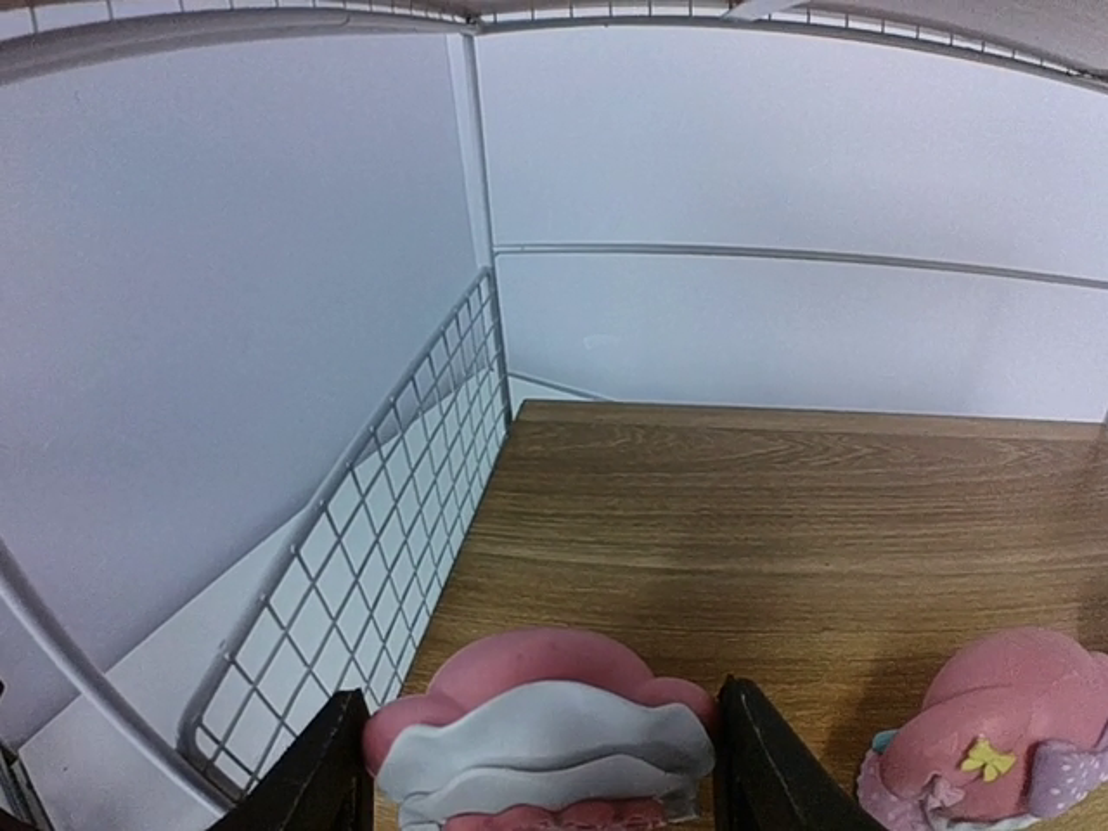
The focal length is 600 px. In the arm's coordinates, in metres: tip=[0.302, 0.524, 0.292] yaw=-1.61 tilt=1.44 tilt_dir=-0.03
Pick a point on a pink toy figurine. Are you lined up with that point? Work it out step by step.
Pink toy figurine: pixel (544, 727)
Where the gripper would land if it went straight down: (538, 720)
Offset right in the image ≈ 0.002 m
Offset up in the image ≈ -0.012 m
Image right, in the arm's axes = (cos(yaw), sin(yaw)) = (cos(-1.61), sin(-1.61)) = (-0.039, -0.999)
Image up, in the arm's axes = (-sin(yaw), cos(yaw)) = (0.999, -0.039)
Move = offset right · image right + offset up · image up = 0.002 · (-0.039, -0.999) + (-0.012) · (0.999, -0.039) = (-0.012, -0.002) m
Target = tip + move = (0.302, 0.524) + (-0.012, -0.002) = (0.290, 0.522) m
Length of the move = √((-0.012)² + (-0.002)²) = 0.012 m
Lined up (within 0.02 m)? 0.012 < 0.02, so yes
